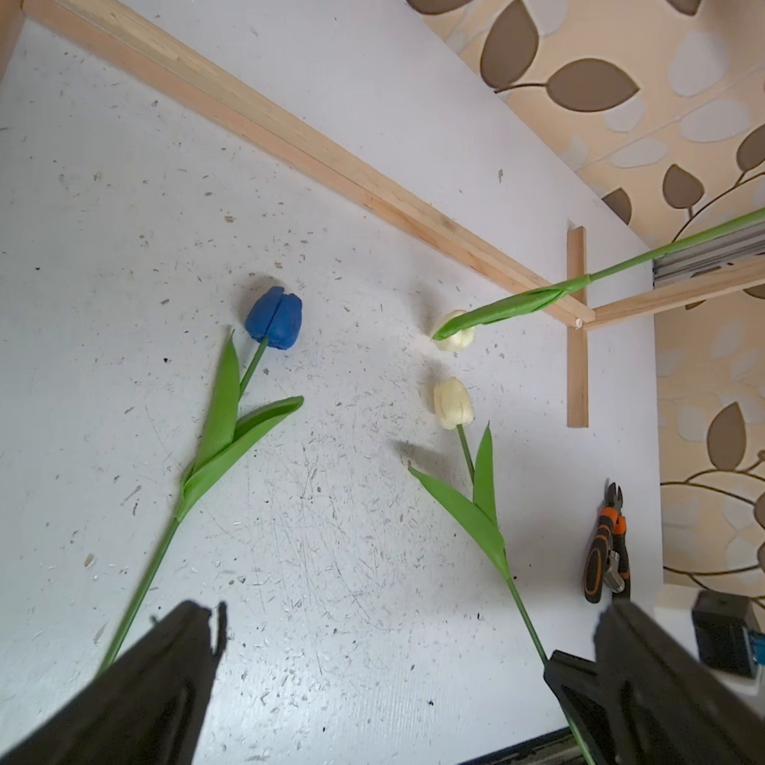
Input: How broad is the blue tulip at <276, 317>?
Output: 3 centimetres.
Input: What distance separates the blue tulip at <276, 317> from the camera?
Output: 30 centimetres.
